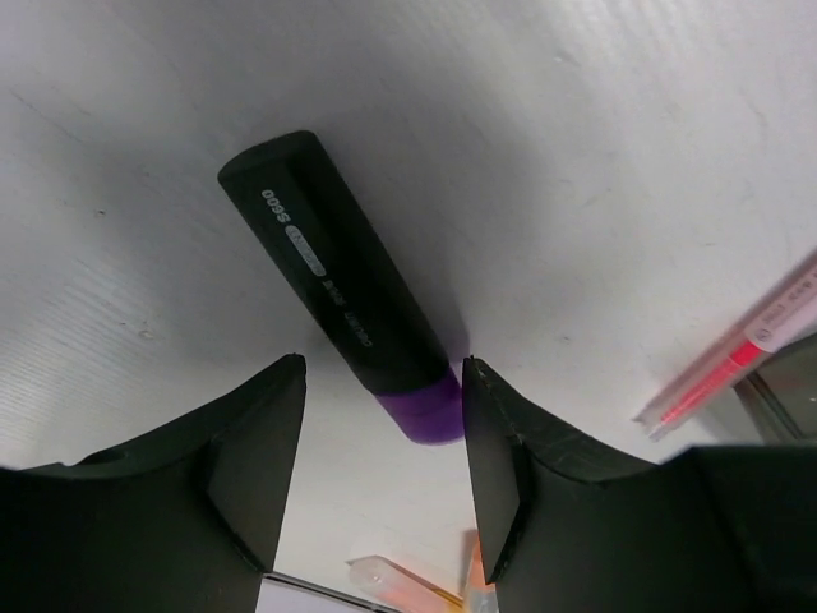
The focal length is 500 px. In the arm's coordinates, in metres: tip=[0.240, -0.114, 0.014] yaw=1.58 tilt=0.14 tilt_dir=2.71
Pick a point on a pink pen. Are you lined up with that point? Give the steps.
Pink pen: at (784, 316)
Spot straight below the gripper: (380, 367)
Error right in the picture ≈ 0.113 m
Error up in the picture ≈ 0.017 m
Picture right, in the arm's axes = (cos(yaw), sin(yaw)) = (cos(1.58), sin(1.58)) = (-0.009, 1.000)
Picture up, in the arm's axes = (-sin(yaw), cos(yaw)) = (-1.000, -0.009)
Move = error right · picture right + error up · picture up = 0.113 · (-0.009, 1.000) + 0.017 · (-1.000, -0.009) = (-0.018, 0.113) m
Goal = tip + move = (0.240, -0.114) + (-0.018, 0.113) = (0.222, -0.001) m
Length of the move = √((-0.018)² + 0.113²) = 0.114 m
Lined up (within 0.02 m)? 0.114 ≥ 0.02, so no
